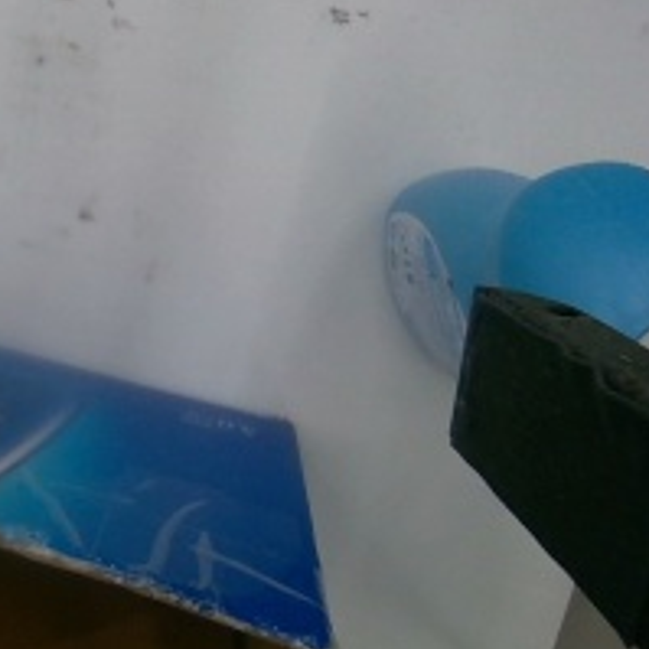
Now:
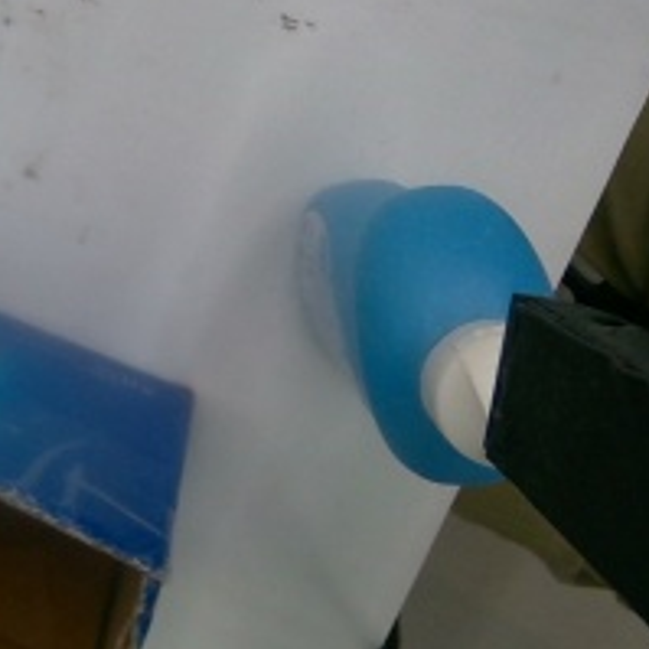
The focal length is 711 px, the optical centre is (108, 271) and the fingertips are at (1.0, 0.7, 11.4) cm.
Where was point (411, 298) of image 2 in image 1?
[579, 295]
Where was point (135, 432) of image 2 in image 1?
[247, 481]
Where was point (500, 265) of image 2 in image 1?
out of view
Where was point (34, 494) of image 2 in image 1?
[168, 578]
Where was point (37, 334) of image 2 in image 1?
[117, 384]
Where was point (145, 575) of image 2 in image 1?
out of view
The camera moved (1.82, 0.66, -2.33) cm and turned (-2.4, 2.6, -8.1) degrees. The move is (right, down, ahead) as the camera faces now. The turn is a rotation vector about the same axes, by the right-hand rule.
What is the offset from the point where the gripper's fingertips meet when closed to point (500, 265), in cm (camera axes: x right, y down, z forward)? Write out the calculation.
Same point in image 1: out of view, so can't triangulate
Estimated depth ≈ 18.2 cm
Right of the camera = (x − centre x) × depth ÷ focal length = (500 − 108) × 18.2 ÷ 711 = 10.0 cm
Down from the camera = (y − centre y) × depth ÷ focal length = (265 − 271) × 18.2 ÷ 711 = -0.2 cm
From the fingertips = (right, down, depth) − fingertips = (10.0, -0.2, 18.2) − (1.0, 0.7, 11.4) = (9.0, -0.9, 6.8) cm
Between the fingers? no
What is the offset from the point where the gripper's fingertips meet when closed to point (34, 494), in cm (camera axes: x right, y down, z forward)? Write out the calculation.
Same point in image 1: (168, 578)
Lens distortion: small
Corrected for the turn = (168, 578) rotated by (2.4, -2.6, 8.1) degrees = (94, 546)
Shift in x = 94 − 34 = 60 px
Pixels from centre = 94 − 108 = -14 px
Depth = (focal length × move right − pixels from centre × move ahead) ÷ shift = (711 × 1.82 − (-14) × (-2.33)) ÷ 60 = (1294.02 − 32.62) ÷ 60 = 1261.4 ÷ 60 = 21.0 cm
Right of the camera = (x − centre x) × depth ÷ focal length = (34 − 108) × 21.0 ÷ 711 = -2.2 cm
Down from the camera = (y − centre y) × depth ÷ focal length = (494 − 271) × 21.0 ÷ 711 = 6.6 cm
From the fingertips = (right, down, depth) − fingertips = (-2.2, 6.6, 21.0) − (1.0, 0.7, 11.4) = (-3.2, 5.9, 9.6) cm
Between the fingers? no
